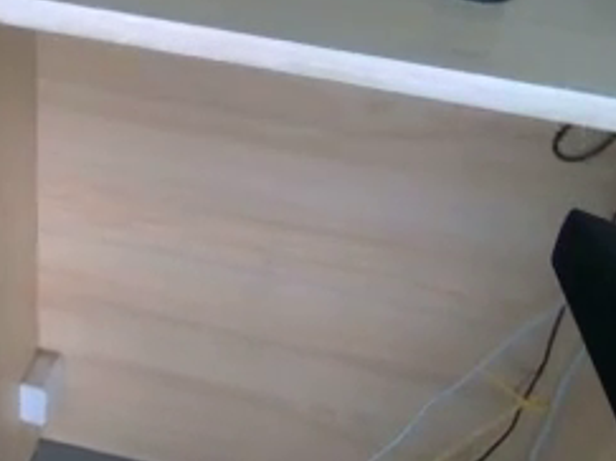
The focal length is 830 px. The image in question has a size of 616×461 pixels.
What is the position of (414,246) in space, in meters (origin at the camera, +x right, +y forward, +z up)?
(0.127, 1.043, -0.021)

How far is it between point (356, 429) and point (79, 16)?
889 millimetres

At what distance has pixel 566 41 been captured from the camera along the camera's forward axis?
1.715 ft

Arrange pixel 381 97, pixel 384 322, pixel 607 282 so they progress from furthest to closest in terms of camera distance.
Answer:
1. pixel 384 322
2. pixel 381 97
3. pixel 607 282

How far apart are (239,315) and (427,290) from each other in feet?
0.823

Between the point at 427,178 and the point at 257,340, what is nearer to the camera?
the point at 427,178

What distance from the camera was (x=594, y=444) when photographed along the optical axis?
0.975 meters

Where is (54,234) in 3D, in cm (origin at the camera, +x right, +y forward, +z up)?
(-34.2, 107.2, -0.5)

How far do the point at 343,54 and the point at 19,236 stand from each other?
2.260 feet

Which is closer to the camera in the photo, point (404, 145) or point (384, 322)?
point (404, 145)

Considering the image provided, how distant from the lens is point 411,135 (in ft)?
3.156

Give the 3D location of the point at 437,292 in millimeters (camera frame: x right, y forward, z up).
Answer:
(160, 1076, -80)

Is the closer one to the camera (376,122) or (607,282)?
(607,282)

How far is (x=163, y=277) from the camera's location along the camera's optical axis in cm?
110.0

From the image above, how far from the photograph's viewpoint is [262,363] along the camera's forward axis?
3.817ft

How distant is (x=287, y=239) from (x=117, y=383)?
380 millimetres

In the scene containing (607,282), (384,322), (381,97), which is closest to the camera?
(607,282)

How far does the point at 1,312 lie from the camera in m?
1.012

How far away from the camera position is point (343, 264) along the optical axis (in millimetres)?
1066

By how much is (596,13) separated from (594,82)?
0.450ft

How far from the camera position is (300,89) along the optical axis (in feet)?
3.092

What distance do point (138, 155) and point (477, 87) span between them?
623 mm

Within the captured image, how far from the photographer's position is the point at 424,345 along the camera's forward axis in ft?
3.677
